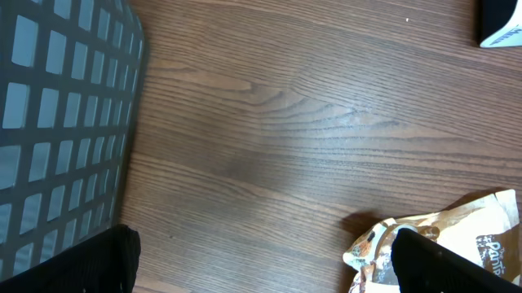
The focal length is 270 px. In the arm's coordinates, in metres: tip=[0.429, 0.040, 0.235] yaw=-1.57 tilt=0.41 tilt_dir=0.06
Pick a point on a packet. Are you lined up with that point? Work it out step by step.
Packet: at (474, 229)
Spot straight below the gripper: (266, 164)
Offset right in the picture ≈ 0.248 m
Offset up in the picture ≈ -0.073 m
Picture right, in the arm's axes = (cos(yaw), sin(yaw)) = (cos(-1.57), sin(-1.57)) = (0.001, -1.000)
Picture up, in the arm's axes = (-sin(yaw), cos(yaw)) = (1.000, 0.001)
Move = offset right × picture right + offset up × picture up = 0.248 × (0.001, -1.000) + (-0.073) × (1.000, 0.001) = (-0.073, -0.248) m
New position = tip + move = (0.429, 0.040) + (-0.073, -0.248) = (0.356, -0.208) m
Length of the move = √((-0.073)² + (-0.248)²) = 0.259 m
Lined up (within 0.02 m)? 0.259 ≥ 0.02, so no
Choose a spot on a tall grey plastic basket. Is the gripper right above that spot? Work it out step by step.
Tall grey plastic basket: at (73, 45)
Spot straight below the gripper: (266, 164)
Offset right in the picture ≈ -0.138 m
Offset up in the picture ≈ 0.101 m
Picture right, in the arm's axes = (cos(yaw), sin(yaw)) = (cos(-1.57), sin(-1.57)) = (0.001, -1.000)
Picture up, in the arm's axes = (-sin(yaw), cos(yaw)) = (1.000, 0.001)
Move = offset right × picture right + offset up × picture up = -0.138 × (0.001, -1.000) + 0.101 × (1.000, 0.001) = (0.101, 0.138) m
New position = tip + move = (0.429, 0.040) + (0.101, 0.138) = (0.530, 0.178) m
Length of the move = √(0.101² + 0.138²) = 0.171 m
Lined up (within 0.02 m)? 0.171 ≥ 0.02, so no
